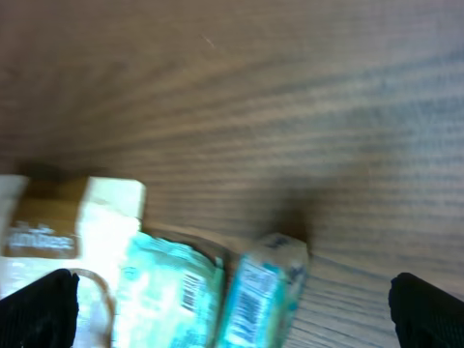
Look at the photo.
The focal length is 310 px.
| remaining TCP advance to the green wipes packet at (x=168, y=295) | 8.3 centimeters |
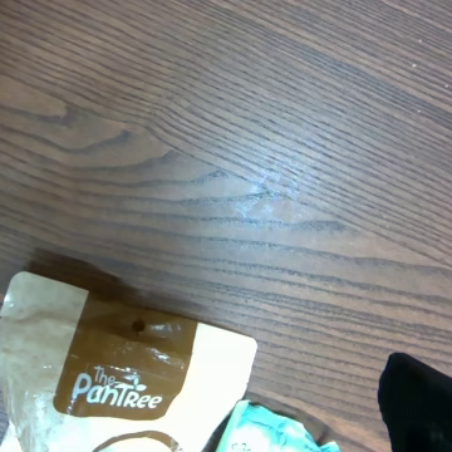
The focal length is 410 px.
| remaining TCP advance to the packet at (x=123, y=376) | 9.7 centimeters |
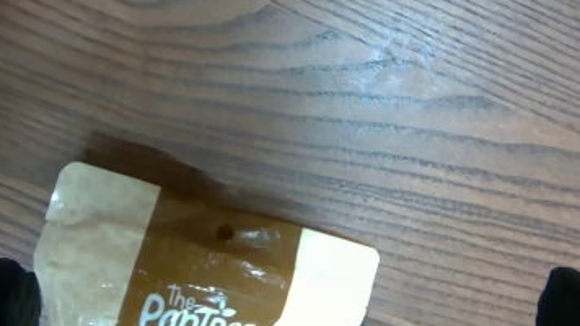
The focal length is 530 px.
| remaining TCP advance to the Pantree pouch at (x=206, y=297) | 9.7 centimeters |
